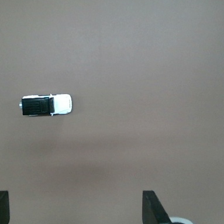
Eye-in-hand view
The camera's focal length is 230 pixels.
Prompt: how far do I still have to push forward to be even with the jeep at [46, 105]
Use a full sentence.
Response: Along where the gripper points, the separation between its tips and the jeep at [46, 105] is 41.3 centimetres.

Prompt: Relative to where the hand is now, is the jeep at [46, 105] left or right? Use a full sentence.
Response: To grasp the jeep at [46, 105], the jaws have to slide left.

